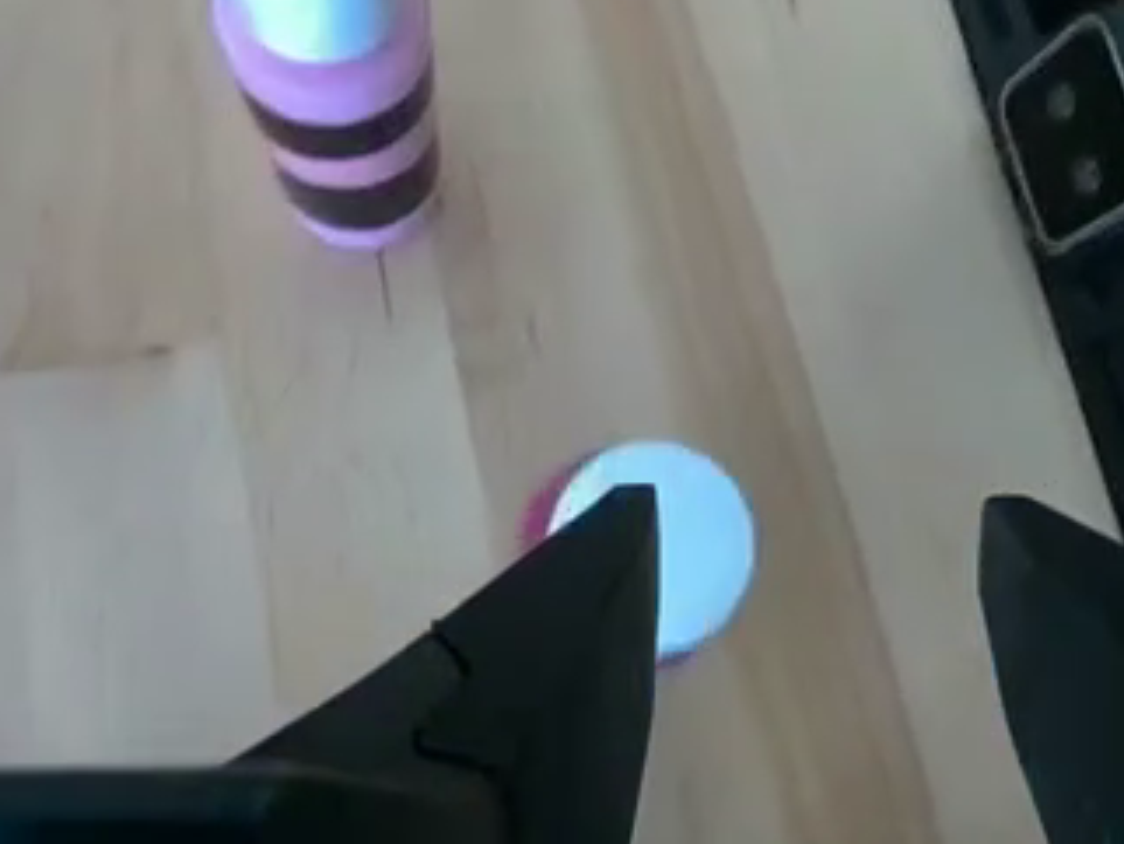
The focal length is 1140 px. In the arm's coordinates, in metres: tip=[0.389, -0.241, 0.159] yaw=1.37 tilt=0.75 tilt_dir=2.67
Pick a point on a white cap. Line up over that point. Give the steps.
White cap: at (705, 541)
Spot straight below the gripper: (727, 595)
Gap right in the image ≈ -0.003 m
Gap up in the image ≈ 0.006 m
Image right, in the arm's axes = (cos(yaw), sin(yaw)) = (cos(1.37), sin(1.37)) = (0.199, 0.980)
Image up, in the arm's axes = (-sin(yaw), cos(yaw)) = (-0.980, 0.199)
Move = gap right · image right + gap up · image up = -0.003 · (0.199, 0.980) + 0.006 · (-0.980, 0.199) = (-0.006, -0.002) m
New position = tip + move = (0.389, -0.241) + (-0.006, -0.002) = (0.383, -0.243) m
Length of the move = √((-0.006)² + (-0.002)²) = 0.006 m
Lined up to begin with (within 0.02 m)? 0.006 < 0.02, so yes
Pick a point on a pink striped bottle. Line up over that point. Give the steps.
Pink striped bottle: at (316, 40)
Spot straight below the gripper: (727, 595)
Gap right in the image ≈ -0.061 m
Gap up in the image ≈ 0.080 m
Image right, in the arm's axes = (cos(yaw), sin(yaw)) = (cos(1.37), sin(1.37)) = (0.199, 0.980)
Image up, in the arm's axes = (-sin(yaw), cos(yaw)) = (-0.980, 0.199)
Move = gap right · image right + gap up · image up = -0.061 · (0.199, 0.980) + 0.080 · (-0.980, 0.199) = (-0.091, -0.044) m
New position = tip + move = (0.389, -0.241) + (-0.091, -0.044) = (0.298, -0.285) m
Length of the move = √((-0.091)² + (-0.044)²) = 0.101 m
Lined up to begin with (within 0.02 m)? 0.101 ≥ 0.02, so no
